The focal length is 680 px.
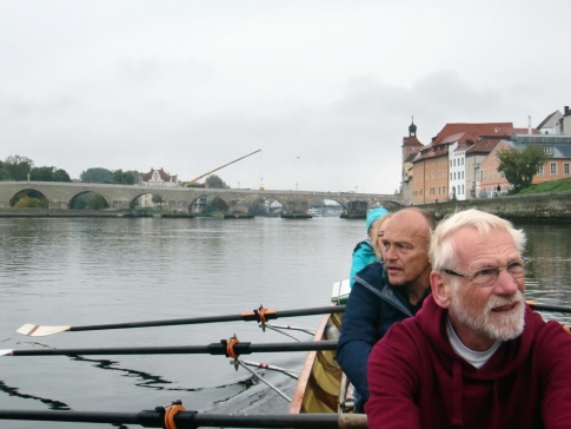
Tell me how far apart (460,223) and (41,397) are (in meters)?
6.52

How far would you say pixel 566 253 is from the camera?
23670 millimetres

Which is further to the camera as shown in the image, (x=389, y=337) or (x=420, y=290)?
(x=420, y=290)

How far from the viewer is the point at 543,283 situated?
1630cm

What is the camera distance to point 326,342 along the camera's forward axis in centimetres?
500

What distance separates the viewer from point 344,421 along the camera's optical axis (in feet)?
9.97

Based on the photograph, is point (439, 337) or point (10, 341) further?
point (10, 341)

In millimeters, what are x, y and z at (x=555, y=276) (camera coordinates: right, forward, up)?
(7043, 17679, -1615)

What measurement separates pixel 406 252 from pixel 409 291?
238mm

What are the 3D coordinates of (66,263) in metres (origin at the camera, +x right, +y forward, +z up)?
(-7.51, 23.47, -1.68)

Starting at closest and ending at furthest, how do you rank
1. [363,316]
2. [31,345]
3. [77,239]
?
[363,316], [31,345], [77,239]

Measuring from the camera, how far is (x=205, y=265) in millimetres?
22902

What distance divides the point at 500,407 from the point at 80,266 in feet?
70.1

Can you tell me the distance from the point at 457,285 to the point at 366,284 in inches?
55.0

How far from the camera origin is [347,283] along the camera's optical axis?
29.1 feet

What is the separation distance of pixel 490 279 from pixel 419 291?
5.02 ft

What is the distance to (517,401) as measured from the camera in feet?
7.44

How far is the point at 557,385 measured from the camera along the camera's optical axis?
7.31 feet

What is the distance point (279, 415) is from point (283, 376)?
5059 millimetres

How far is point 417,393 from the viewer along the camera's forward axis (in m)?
2.30

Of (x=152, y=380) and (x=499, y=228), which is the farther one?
(x=152, y=380)

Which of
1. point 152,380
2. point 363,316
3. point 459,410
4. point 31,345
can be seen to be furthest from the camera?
point 31,345

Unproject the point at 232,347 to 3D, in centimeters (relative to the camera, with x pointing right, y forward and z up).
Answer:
(-44, 561, -109)
